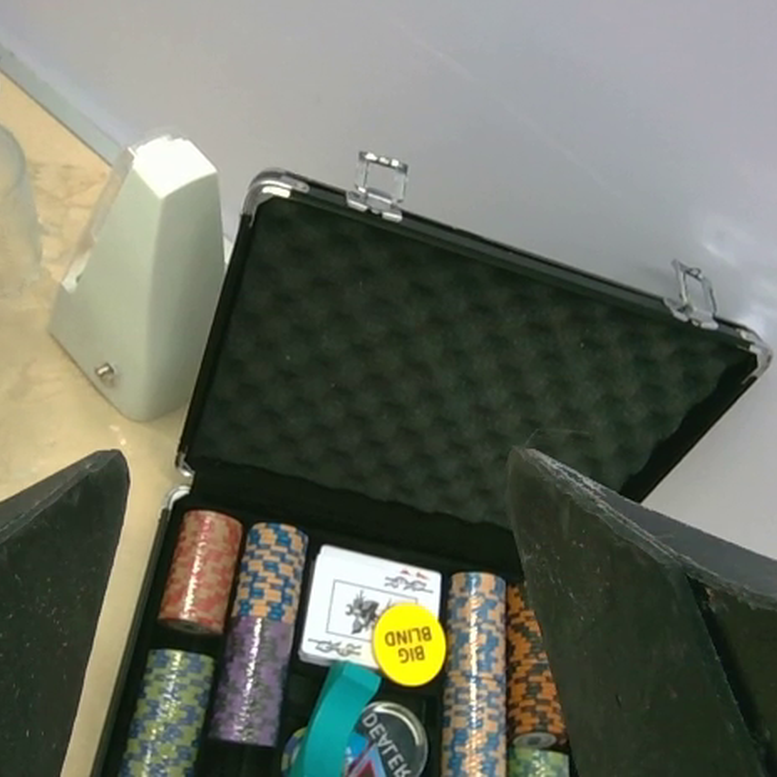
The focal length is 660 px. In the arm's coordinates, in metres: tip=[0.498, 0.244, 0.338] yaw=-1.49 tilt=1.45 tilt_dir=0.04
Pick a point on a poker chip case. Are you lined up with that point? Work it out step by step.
Poker chip case: pixel (392, 349)
Going straight down, the gripper lands at: (181, 666)
Offset right in the picture ≈ 0.089 m
Offset up in the picture ≈ 0.155 m
Picture right, in the arm's axes = (cos(yaw), sin(yaw)) = (cos(-1.49), sin(-1.49)) = (0.081, -0.997)
Picture up, in the arm's axes = (-sin(yaw), cos(yaw)) = (0.997, 0.081)
Move = offset right × picture right + offset up × picture up = 0.089 × (0.081, -0.997) + 0.155 × (0.997, 0.081) = (0.162, -0.076) m
Target = tip + move = (0.498, 0.244) + (0.162, -0.076) = (0.660, 0.168) m
Length of the move = √(0.162² + (-0.076)²) = 0.179 m
Lined up (within 0.02 m)? 0.179 ≥ 0.02, so no
